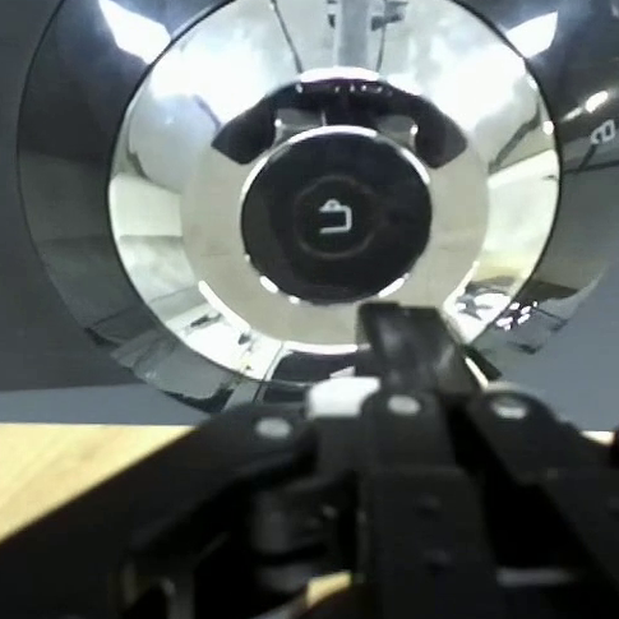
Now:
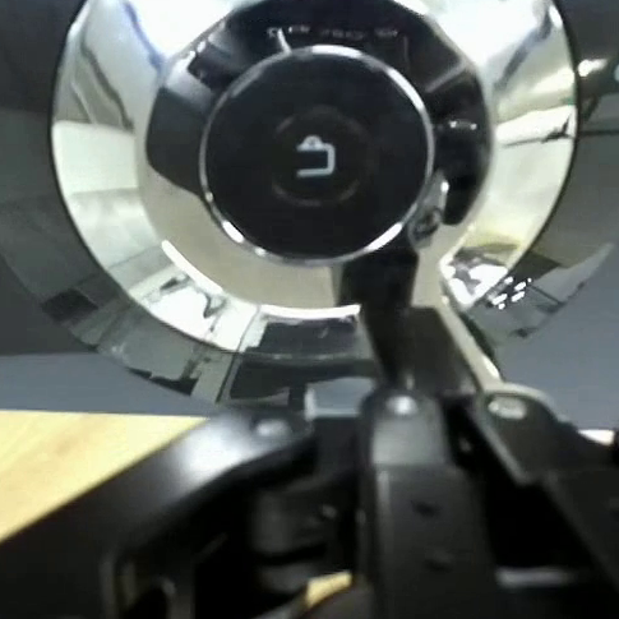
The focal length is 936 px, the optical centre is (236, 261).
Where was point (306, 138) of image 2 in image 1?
[327, 201]
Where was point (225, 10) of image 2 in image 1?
[258, 97]
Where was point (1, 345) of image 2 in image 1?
[61, 376]
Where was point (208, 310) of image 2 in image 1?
[238, 342]
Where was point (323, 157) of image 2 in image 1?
[342, 217]
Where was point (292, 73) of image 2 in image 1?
[314, 149]
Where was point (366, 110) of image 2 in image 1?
[378, 178]
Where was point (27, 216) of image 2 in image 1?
[85, 267]
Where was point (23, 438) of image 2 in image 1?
[48, 446]
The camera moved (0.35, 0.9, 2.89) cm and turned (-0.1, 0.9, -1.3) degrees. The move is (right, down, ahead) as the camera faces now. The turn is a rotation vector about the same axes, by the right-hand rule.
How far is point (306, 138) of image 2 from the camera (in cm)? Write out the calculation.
Same point in image 1: (327, 201)
Lens distortion: small
Without the rotation = (327, 201) rotated by (0.1, -0.9, 1.3) degrees = (314, 201)
Parallax in y = 201 - 138 = 63 px
Pixels from centre = 201 - 261 = -60 px
Depth = (focal length * move down - pixels from centre * move ahead) / parallax = (936 * 0.9 - (-60) * 2.89) / 63 = (842.4 - (-173.4)) / 63 = 1015.8 / 63 = 16.1 cm
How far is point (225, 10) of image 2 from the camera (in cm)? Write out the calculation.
Same point in image 1: (258, 97)
Lens distortion: small
Without the rotation = (258, 97) rotated by (0.1, -0.9, 1.3) degrees = (247, 96)
Parallax in y = 96 - 10 = 86 px
Pixels from centre = 96 - 261 = -165 px
Depth = (focal length * move down - pixels from centre * move ahead) / parallax = (936 * 0.9 - (-165) * 2.89) / 86 = (842.4 - (-476.85)) / 86 = 1319.25 / 86 = 15.3 cm
